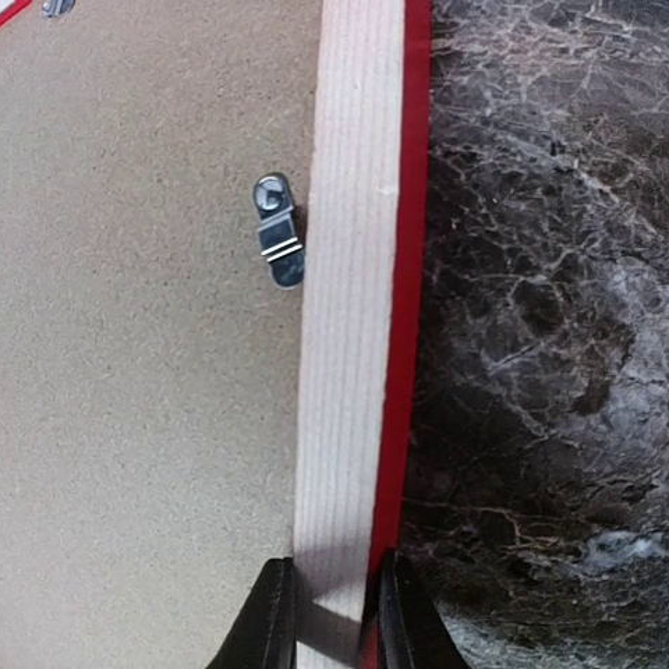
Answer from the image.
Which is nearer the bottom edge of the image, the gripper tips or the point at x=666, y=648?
The point at x=666, y=648.
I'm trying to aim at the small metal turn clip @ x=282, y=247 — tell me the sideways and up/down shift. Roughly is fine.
Left 11 millimeters, then up 63 millimeters.
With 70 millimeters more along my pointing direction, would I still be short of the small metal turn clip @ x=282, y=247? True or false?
False.
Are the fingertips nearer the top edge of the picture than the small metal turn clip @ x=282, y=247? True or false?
False.
